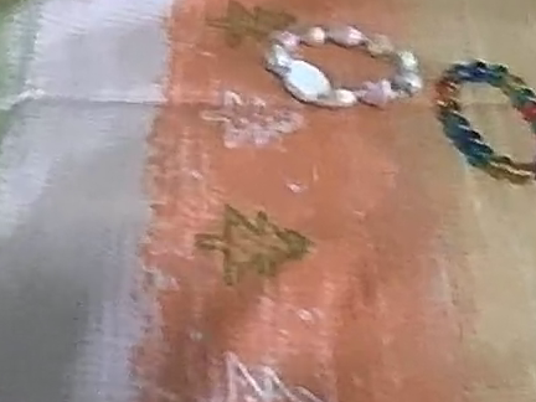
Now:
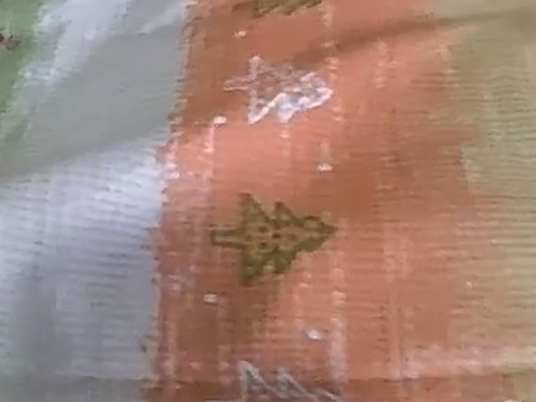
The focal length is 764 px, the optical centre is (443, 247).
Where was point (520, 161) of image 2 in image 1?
out of view
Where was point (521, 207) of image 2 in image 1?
[432, 11]
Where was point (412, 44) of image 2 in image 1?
out of view
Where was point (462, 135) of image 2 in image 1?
out of view
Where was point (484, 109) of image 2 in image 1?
out of view
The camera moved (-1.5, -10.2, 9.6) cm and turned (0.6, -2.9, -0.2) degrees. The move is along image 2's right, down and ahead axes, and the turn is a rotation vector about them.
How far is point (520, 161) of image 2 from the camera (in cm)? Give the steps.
Match in image 1: out of view, so can't triangulate
Depth ≈ 29.8 cm
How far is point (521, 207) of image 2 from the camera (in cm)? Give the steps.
Match in image 1: (432, 11)
Lens distortion: too large to triangulate
Depth ≈ 28.4 cm
